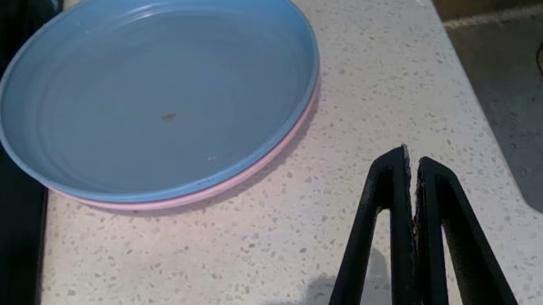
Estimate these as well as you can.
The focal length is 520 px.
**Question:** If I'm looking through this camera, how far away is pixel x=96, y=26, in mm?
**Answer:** 402 mm

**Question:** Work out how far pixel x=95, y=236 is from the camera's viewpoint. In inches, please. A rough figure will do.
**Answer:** 13 in

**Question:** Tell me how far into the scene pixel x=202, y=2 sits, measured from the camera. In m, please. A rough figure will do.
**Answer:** 0.40 m

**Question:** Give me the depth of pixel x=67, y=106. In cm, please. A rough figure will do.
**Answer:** 36 cm

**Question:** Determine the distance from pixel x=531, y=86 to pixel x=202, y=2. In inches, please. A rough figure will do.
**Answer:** 17 in

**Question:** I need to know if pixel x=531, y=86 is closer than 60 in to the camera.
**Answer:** yes

